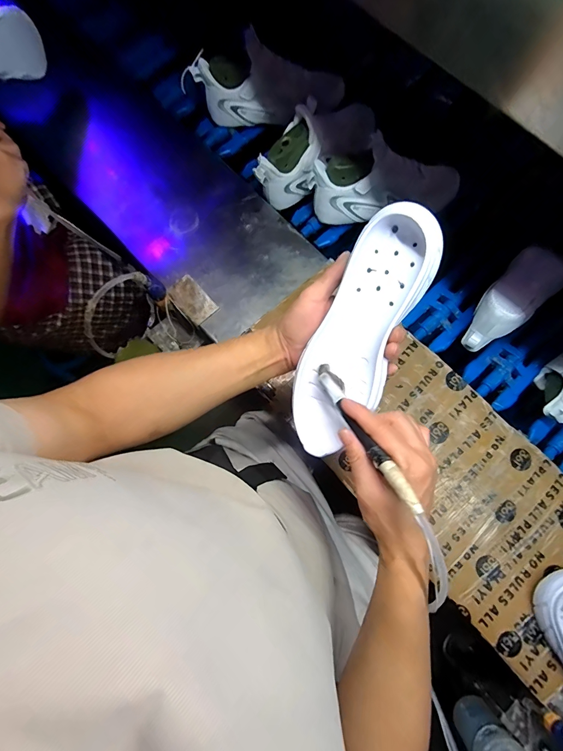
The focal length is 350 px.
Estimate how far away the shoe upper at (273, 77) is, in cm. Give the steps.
Opposite edges: (182, 80), (343, 80)
True size ≈ 29.9 cm
Size in the image = 343 − 182 = 161 px
Depth = focal length × true size ÷ size in the image = 350 × 29.9 ÷ 161 = 65.0 cm
